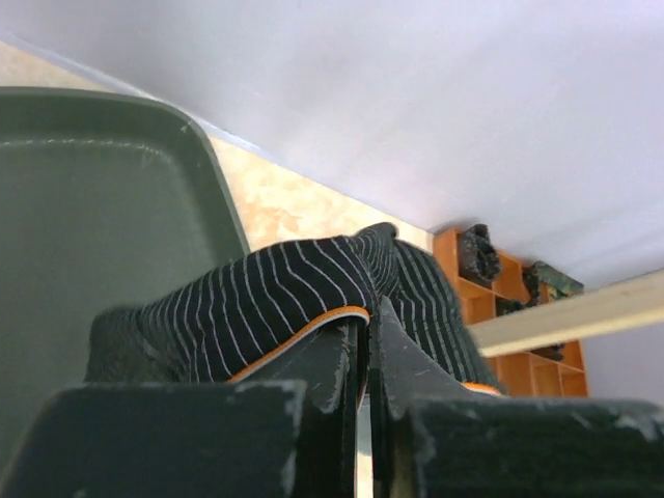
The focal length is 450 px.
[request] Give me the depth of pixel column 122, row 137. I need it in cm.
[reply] It's roughly 48.9cm from the lens.
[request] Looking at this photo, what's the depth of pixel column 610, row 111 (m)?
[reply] I'd estimate 0.497m.
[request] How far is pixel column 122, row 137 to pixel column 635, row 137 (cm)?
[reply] 60.2cm or so.
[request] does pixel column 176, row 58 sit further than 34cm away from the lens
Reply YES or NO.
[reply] YES.
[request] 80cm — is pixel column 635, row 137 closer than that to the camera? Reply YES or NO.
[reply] YES.
